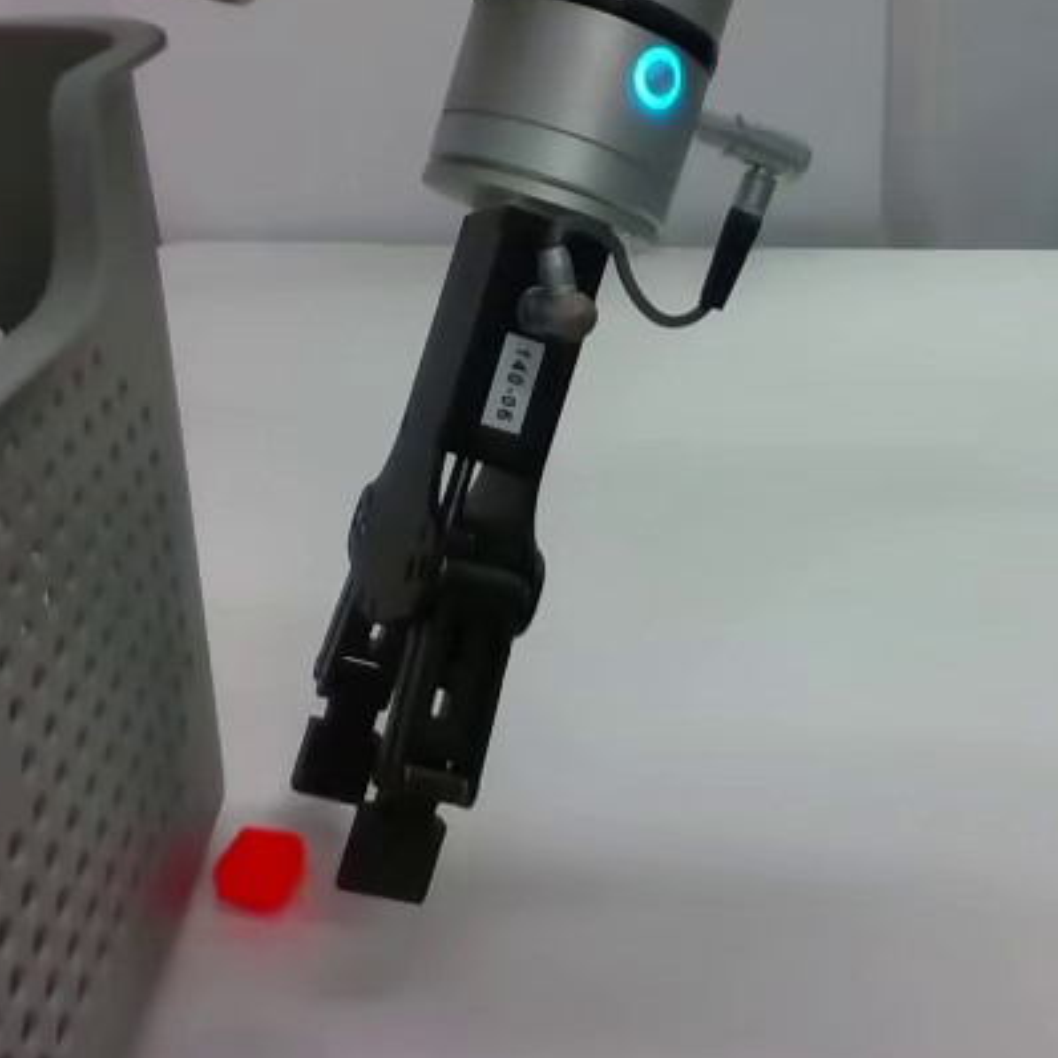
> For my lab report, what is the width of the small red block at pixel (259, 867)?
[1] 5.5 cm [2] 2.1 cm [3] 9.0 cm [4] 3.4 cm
2
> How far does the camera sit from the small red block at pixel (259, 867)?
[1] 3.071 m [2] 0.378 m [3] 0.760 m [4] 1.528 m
2
